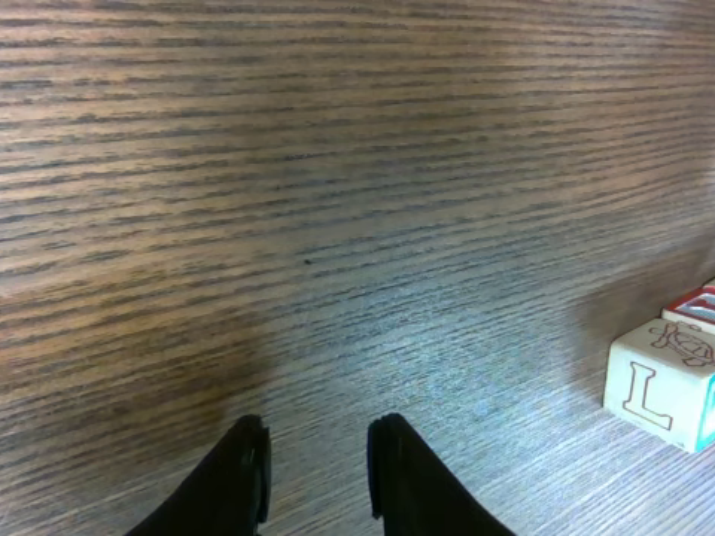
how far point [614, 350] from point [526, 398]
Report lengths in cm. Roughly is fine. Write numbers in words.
four centimetres
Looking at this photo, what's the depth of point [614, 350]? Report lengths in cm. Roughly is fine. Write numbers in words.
eighteen centimetres
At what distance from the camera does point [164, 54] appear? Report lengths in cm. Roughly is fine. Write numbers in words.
eight centimetres
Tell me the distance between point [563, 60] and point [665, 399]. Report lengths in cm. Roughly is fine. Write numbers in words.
eleven centimetres
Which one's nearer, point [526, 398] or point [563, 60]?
point [563, 60]
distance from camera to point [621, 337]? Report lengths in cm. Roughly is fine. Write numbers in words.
eighteen centimetres
